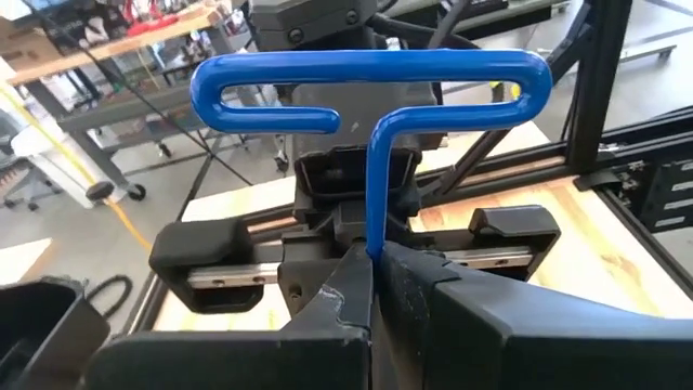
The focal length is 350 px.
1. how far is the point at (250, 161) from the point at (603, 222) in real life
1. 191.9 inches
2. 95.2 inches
2
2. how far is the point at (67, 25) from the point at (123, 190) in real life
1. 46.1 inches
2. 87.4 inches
1
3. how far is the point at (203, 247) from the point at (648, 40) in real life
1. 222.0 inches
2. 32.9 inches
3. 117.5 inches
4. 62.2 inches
3
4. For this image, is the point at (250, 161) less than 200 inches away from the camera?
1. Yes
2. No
1
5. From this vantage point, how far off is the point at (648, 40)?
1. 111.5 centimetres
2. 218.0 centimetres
2
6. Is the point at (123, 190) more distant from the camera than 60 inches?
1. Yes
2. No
1
